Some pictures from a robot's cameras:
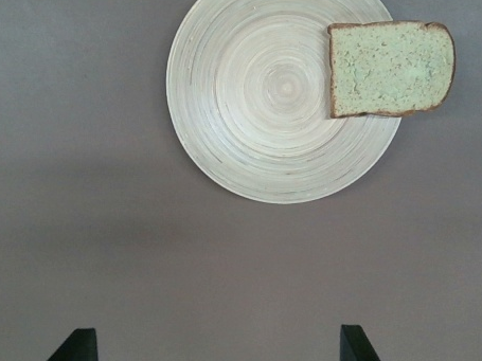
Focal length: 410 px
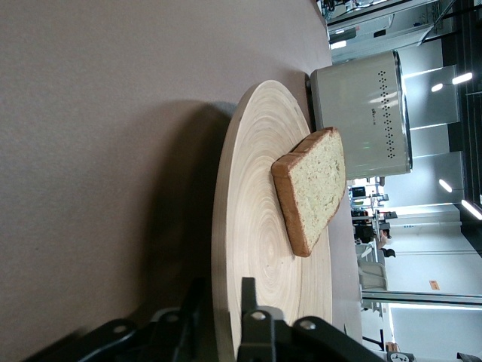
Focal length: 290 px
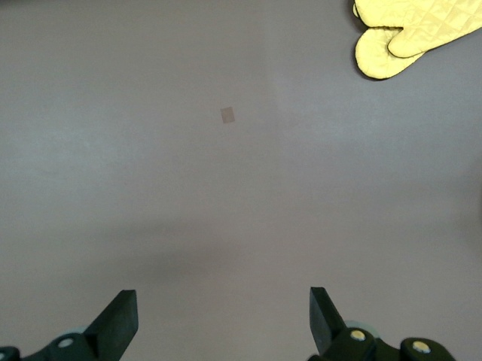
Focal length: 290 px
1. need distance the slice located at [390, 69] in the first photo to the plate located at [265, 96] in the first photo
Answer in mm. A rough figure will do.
160 mm
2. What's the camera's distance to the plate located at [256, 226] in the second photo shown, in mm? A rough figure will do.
238 mm
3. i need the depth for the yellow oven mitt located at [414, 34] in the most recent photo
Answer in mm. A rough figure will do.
532 mm
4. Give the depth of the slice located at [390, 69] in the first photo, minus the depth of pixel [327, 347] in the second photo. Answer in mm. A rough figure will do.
390 mm
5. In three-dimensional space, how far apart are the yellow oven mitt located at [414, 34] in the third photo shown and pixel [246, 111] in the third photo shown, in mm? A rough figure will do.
339 mm
